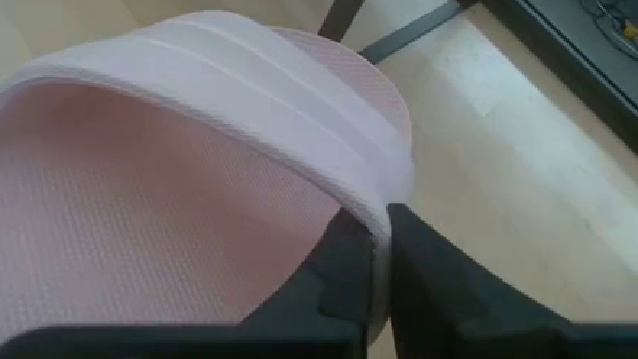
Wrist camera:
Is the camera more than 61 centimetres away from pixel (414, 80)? No
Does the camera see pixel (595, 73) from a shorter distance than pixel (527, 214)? No
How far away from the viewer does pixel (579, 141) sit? Maybe 31.0 centimetres.
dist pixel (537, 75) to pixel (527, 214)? My estimate is 12.4 centimetres.
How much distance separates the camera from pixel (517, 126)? The camera is 29.1 centimetres from pixel (517, 126).
